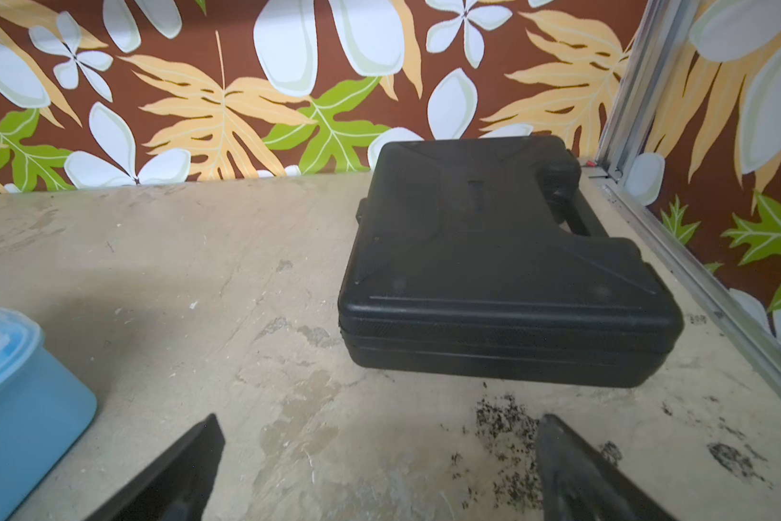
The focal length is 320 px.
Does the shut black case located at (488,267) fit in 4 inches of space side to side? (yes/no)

no

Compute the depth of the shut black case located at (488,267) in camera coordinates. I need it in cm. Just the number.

19.8

